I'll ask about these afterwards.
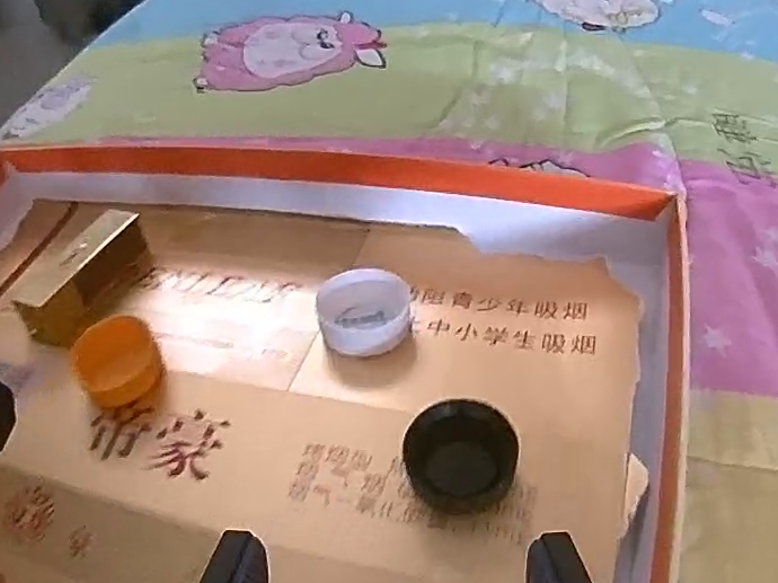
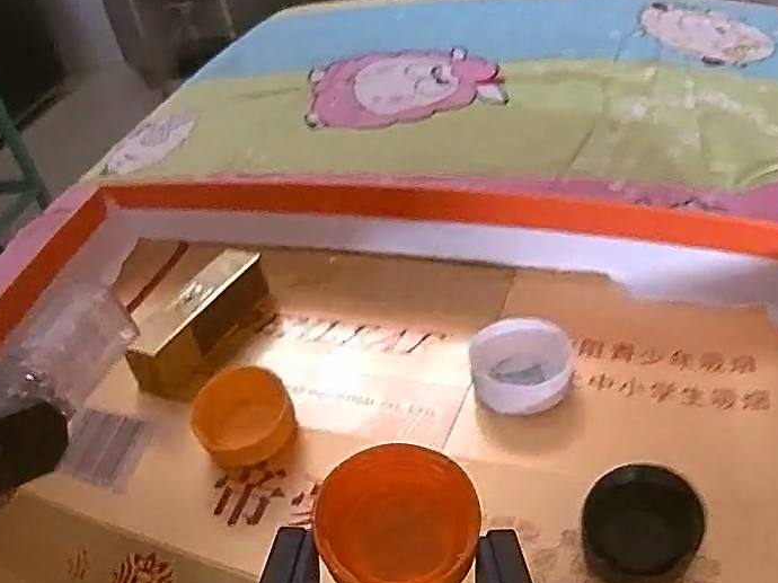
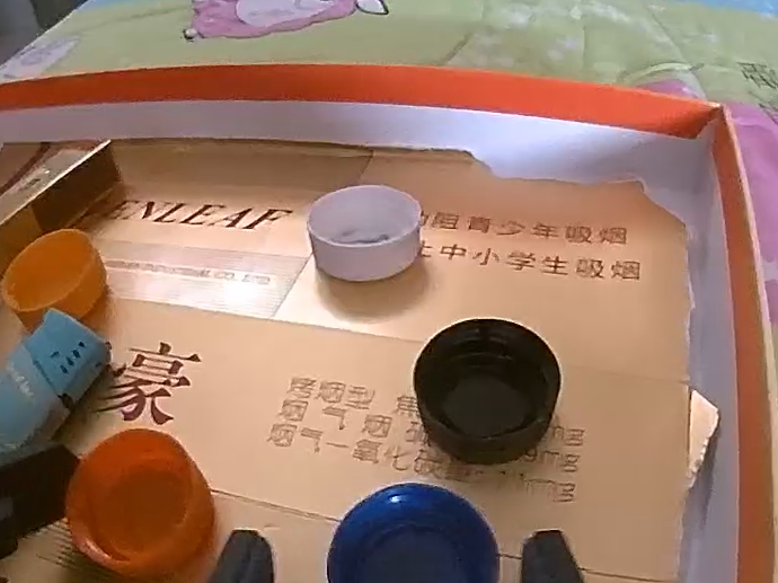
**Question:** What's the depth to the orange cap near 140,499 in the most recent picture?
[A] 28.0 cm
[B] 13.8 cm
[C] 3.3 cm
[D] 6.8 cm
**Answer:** [B] 13.8 cm

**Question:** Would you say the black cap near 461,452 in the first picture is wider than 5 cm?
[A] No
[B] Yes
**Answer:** [A] No

